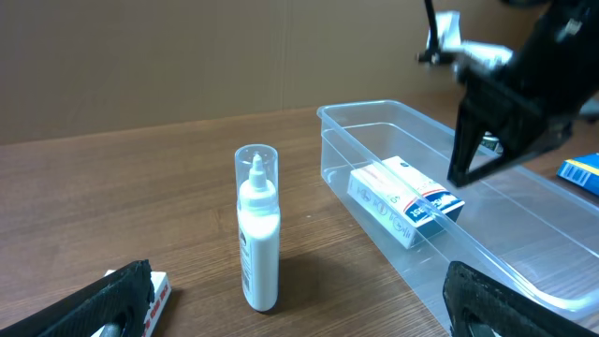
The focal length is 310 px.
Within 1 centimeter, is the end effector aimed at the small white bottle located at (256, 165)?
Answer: no
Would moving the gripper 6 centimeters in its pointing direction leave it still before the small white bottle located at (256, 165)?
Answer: yes
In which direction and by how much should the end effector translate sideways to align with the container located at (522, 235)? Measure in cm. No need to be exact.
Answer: From here, 23 centimeters right.
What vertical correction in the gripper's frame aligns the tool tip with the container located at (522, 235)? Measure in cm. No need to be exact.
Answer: Move 13 centimeters down.
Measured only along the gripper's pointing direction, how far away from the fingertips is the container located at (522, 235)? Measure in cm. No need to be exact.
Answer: 18 centimeters.
